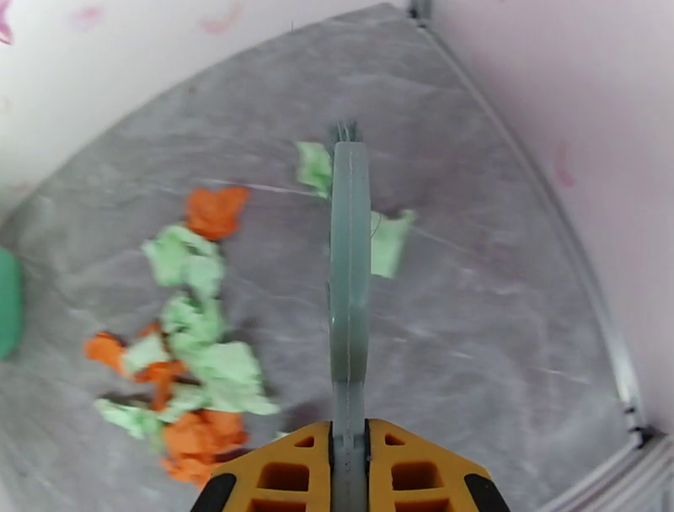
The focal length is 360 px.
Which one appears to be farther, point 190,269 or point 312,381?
point 190,269

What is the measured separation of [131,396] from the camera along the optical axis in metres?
0.330

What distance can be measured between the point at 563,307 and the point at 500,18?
0.347 metres

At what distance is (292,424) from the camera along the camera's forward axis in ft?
1.008

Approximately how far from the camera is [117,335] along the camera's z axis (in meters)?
0.352

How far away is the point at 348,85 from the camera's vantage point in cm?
41.2

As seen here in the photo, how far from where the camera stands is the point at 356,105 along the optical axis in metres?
0.400

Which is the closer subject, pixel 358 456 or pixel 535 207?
pixel 358 456

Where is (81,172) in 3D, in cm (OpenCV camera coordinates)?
(-43.2, -13.7, 43.8)

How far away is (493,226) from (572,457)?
265mm

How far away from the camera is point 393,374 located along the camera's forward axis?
1.023ft

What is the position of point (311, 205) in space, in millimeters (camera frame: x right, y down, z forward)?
(-36, -53, 368)

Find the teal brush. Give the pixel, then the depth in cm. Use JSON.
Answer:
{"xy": [350, 253], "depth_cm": 8.3}

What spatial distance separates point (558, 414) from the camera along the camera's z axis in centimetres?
27.7

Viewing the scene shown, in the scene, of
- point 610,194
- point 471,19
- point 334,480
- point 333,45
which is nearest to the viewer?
point 334,480

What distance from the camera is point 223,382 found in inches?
12.29

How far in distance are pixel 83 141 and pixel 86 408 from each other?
0.429 m

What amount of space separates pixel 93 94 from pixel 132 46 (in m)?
0.103
